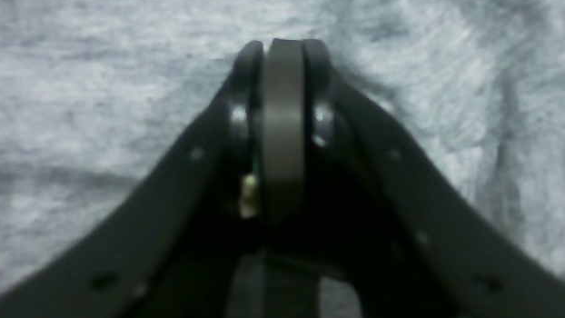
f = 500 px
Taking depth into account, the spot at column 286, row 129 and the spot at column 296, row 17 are 1.4 inches apart.
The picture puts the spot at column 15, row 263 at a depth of 5.0 inches.
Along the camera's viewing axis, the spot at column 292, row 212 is 3.9 inches out.
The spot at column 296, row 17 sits 4.5 inches from the camera.
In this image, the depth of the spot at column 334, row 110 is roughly 3.7 inches.
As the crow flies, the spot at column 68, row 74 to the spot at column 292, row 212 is 2.7 inches.
